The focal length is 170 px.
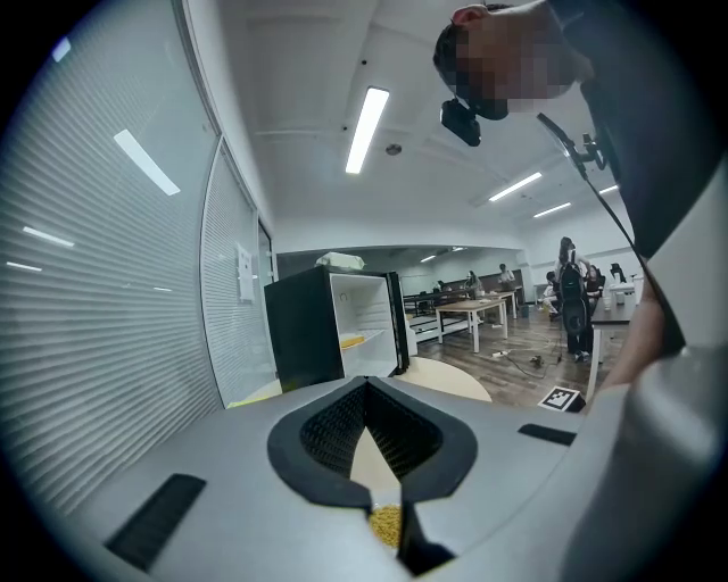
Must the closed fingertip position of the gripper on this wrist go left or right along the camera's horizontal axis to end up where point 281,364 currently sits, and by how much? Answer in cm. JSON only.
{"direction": "left", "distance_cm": 31.9}

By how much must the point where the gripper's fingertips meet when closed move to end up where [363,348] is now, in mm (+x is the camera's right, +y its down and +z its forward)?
(-7, 228, 754)

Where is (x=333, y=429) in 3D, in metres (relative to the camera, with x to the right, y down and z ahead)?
(-0.015, 0.068, 0.072)

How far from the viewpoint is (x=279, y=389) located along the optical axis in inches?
27.81

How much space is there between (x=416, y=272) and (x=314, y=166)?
11.113ft

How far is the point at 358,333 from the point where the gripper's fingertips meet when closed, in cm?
70.7

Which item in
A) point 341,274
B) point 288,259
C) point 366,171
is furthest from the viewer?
point 288,259

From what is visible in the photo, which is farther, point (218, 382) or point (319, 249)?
point (319, 249)

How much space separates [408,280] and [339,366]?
413.9 centimetres

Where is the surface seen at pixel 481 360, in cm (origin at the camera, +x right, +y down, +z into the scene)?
(177.8, 100.8, 219.5)

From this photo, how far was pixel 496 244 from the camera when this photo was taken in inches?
173.41

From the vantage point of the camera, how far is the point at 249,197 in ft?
4.99

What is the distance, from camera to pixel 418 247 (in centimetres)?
376.8

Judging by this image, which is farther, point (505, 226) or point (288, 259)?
point (505, 226)

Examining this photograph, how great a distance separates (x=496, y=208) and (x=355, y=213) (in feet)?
15.46

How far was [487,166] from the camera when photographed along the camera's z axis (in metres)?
2.78

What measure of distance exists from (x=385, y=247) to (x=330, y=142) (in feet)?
7.06

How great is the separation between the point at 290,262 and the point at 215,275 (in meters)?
2.58

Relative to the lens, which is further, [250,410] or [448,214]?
[448,214]

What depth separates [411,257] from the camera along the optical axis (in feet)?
14.38

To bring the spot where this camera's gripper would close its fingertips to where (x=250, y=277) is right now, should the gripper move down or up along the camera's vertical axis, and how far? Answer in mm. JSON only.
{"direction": "up", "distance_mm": 211}

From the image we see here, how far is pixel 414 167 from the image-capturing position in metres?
2.88

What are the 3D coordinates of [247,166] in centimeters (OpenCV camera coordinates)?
(-121.3, -134.0, 135.7)

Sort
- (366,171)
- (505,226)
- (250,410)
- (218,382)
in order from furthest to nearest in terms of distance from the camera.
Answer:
(505,226)
(366,171)
(218,382)
(250,410)

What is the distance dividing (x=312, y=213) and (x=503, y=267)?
547.0 centimetres

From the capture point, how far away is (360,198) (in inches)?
128.31

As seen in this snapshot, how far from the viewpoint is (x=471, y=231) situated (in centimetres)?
411.2
